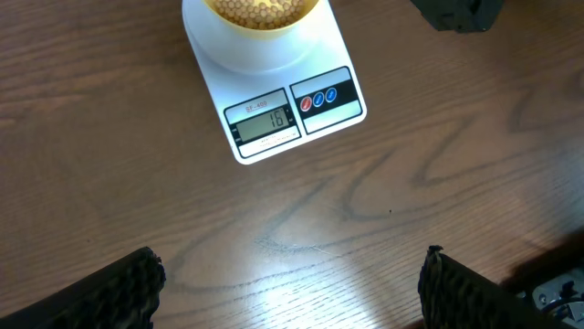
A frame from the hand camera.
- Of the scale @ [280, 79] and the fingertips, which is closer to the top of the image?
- The scale @ [280, 79].
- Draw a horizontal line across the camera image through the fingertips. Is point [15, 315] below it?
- Yes.
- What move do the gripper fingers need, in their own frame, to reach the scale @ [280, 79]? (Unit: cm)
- Left by 1.4 cm; up by 1.7 cm; forward by 24.4 cm.
